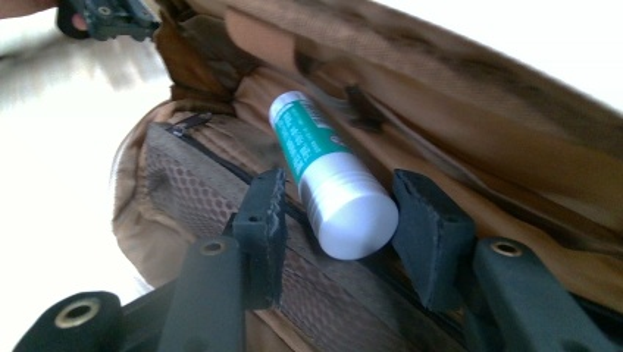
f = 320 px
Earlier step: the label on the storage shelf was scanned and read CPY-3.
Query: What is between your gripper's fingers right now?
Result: A white and green tube
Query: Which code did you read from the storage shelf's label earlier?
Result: The code on the storage shelf's label was CPY-3.
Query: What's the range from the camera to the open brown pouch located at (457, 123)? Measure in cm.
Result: ~7.9 centimeters
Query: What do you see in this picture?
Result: A white and green tube lies at the opening of a brown fabric bag with a dark zip and a mesh panel, with my dark gripper fingers around it.
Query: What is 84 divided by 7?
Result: 12
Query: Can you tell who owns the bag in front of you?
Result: No, I can't tell from the photo who owns it.
